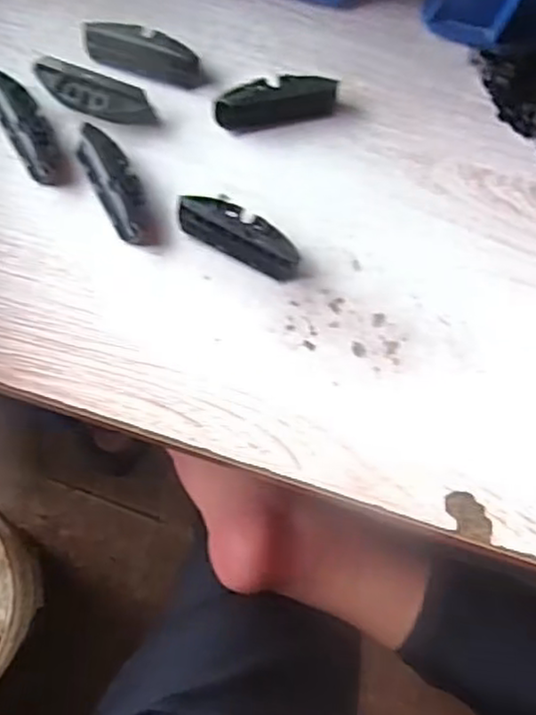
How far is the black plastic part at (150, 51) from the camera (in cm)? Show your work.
Opposite edges: (84, 35), (202, 70)
True size: about 7.2 cm
Size in the image = sqrt((202 - 84)^2 + (70 - 35)^2) = 123 px
Focal length: about 710 px
Depth = focal length * true size / size in the image = 710 * 7.2 / 123 = 41.6 cm
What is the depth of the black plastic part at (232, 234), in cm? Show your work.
Opposite edges: (179, 202), (300, 265)
True size: about 7.4 cm
Size in the image = sqrt((300 - 179)^2 + (265 - 202)^2) = 136 px
Depth = focal length * true size / size in the image = 710 * 7.4 / 136 = 38.6 cm
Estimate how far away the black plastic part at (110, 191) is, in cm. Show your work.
Opposite edges: (84, 123), (145, 241)
True size: about 7.2 cm
Size in the image = sqrt((145 - 84)^2 + (241 - 123)^2) = 133 px
Depth = focal length * true size / size in the image = 710 * 7.2 / 133 = 38.4 cm
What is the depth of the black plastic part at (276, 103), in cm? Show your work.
Opposite edges: (213, 112), (337, 92)
True size: about 7.1 cm
Size in the image = sqrt((337 - 213)^2 + (112 - 92)^2) = 126 px
Depth = focal length * true size / size in the image = 710 * 7.1 / 126 = 40.0 cm
